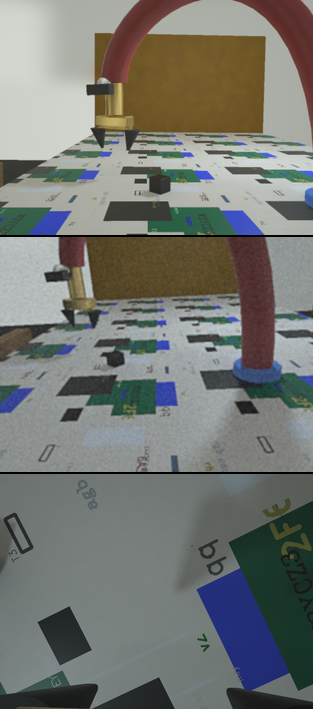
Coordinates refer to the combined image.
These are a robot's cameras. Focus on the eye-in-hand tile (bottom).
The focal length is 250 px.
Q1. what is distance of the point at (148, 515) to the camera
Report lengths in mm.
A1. Roughly 183 mm.

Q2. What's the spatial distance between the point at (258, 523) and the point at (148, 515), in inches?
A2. Looks like 3.2 in.

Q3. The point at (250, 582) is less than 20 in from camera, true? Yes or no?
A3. Yes.

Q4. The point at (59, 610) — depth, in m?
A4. Roughly 0.189 m from the viewpoint.

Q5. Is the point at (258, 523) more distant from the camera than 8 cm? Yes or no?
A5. Yes.

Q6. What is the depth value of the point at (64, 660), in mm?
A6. Around 192 mm.

